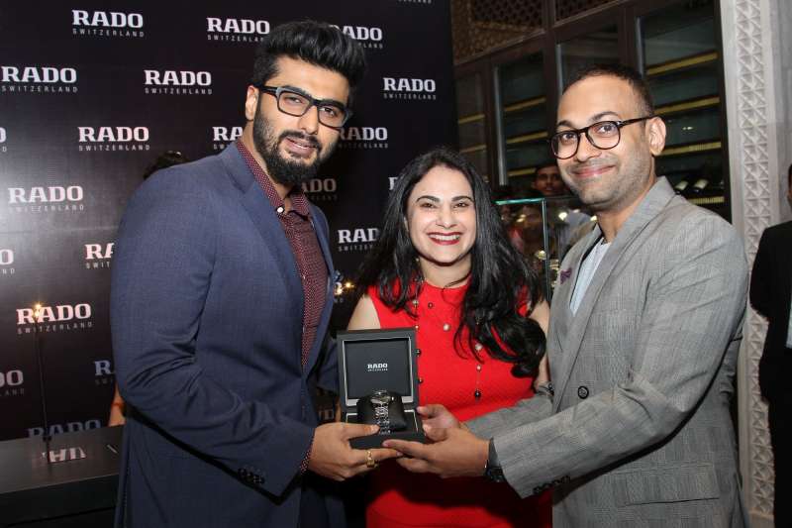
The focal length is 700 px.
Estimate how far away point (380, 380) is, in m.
1.898
